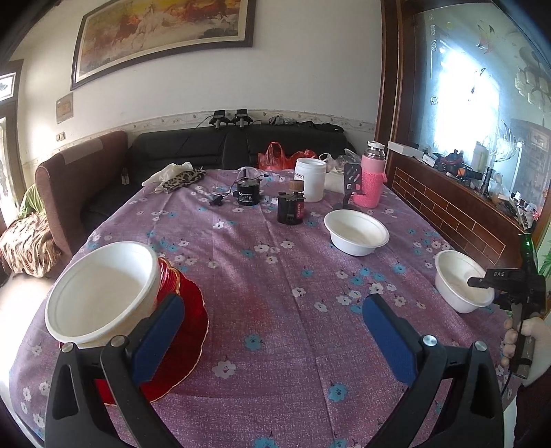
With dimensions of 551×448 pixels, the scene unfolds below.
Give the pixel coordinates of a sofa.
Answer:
(86, 179)

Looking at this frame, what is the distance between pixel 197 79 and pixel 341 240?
1.774m

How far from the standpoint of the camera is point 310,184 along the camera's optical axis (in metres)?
0.535

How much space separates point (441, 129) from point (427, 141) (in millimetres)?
179

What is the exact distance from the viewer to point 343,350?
0.218m

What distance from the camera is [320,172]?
20.60 inches

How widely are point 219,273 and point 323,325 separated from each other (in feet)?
0.579

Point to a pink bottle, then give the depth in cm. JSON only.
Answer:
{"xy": [372, 175], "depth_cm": 50.4}

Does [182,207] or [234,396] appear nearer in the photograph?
[234,396]

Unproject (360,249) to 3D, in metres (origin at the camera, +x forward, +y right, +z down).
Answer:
(0.350, 0.152, 0.029)

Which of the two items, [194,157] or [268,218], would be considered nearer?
[268,218]

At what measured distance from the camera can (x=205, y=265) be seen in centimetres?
33.7

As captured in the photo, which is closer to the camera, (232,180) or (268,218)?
(268,218)

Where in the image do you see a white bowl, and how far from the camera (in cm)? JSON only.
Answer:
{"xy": [100, 293], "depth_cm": 18.4}

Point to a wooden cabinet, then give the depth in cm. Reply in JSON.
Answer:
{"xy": [447, 206], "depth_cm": 82.6}

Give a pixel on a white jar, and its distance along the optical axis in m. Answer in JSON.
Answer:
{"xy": [310, 179], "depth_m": 0.529}

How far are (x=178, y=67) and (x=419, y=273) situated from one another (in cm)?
202.9

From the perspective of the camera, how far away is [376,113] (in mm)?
1642

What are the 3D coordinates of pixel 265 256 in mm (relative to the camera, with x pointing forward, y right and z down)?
(367, -15, 42)

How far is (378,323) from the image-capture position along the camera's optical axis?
8.7cm

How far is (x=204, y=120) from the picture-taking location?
1.520 m

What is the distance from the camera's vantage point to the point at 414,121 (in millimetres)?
1188

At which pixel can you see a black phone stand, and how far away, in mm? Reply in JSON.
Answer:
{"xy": [351, 190], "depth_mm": 509}
